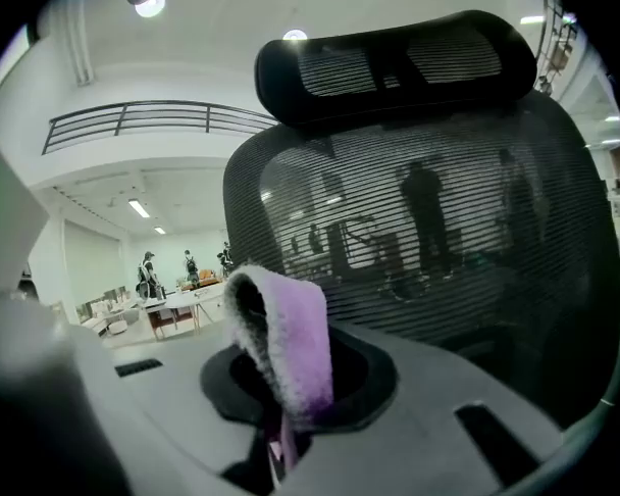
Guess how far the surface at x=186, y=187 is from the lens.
It's about 263.0cm away.
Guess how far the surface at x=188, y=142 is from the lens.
It's about 151.8cm away.
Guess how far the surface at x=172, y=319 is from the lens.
It's about 154.1cm away.
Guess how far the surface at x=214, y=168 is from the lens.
It's about 243.5cm away.
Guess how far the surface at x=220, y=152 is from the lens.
It's about 184.2cm away.
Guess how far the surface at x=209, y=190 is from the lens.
It's about 310.6cm away.
